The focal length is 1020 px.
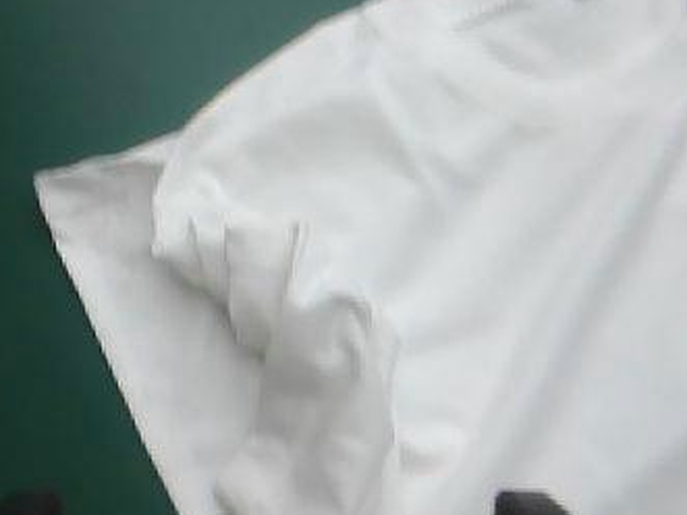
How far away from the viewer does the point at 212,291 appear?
0.426m

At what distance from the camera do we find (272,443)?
0.401 m

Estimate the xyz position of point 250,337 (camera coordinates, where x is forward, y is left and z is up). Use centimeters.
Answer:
(41.6, 3.8, -3.3)

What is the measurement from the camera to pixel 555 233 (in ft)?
1.476

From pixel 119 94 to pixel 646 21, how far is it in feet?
0.817

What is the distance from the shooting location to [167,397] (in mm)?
421

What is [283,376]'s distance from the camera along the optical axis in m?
0.394

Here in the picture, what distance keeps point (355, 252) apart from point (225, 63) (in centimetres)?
11.8

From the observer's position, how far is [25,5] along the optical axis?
0.506 metres

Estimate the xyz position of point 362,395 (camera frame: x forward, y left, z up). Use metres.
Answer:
(0.381, -0.007, -0.051)

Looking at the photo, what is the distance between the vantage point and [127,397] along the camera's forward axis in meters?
0.421

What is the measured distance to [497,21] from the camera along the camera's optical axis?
497 millimetres

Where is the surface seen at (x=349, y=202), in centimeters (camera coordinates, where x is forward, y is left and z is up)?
(45.7, -0.3, 2.4)

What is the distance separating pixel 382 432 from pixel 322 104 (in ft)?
0.552

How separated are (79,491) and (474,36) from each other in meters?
0.274

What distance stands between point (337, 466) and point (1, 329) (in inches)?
6.44

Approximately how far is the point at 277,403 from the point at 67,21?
0.229 meters

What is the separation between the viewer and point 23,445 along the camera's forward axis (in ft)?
1.360
